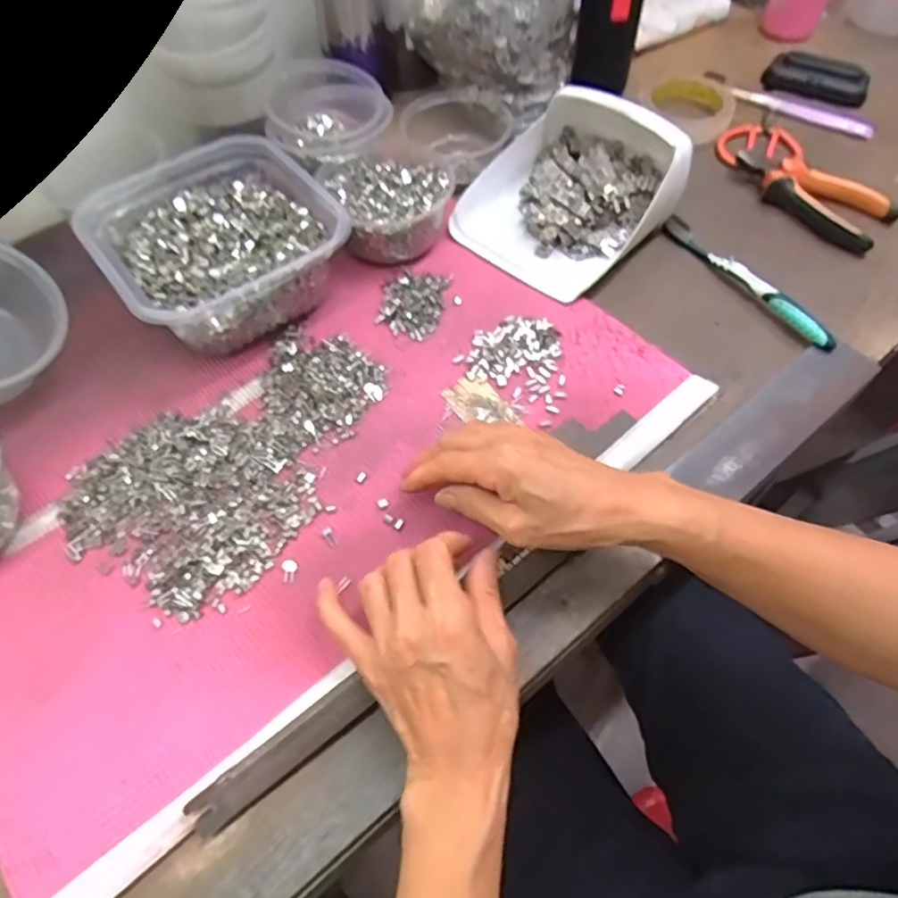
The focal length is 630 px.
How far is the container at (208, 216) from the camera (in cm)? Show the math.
Edges: (122, 302), (327, 191)
True span parallel to the image plane ≈ 19.1 cm
Span in pixels = √((327 - 122)² + (302 - 191)²) = 233 px
Distance from the camera = focal length · true span / span in pixels = 630 · 19.1 / 233 = 51.6 cm
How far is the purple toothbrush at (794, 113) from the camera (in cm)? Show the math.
Edges: (729, 88), (873, 133)
True span parallel to the image plane ≈ 16.5 cm
Span in pixels = √((873 - 729)² + (133 - 88)²) = 151 px
Distance from the camera = focal length · true span / span in pixels = 630 · 16.5 / 151 = 68.8 cm
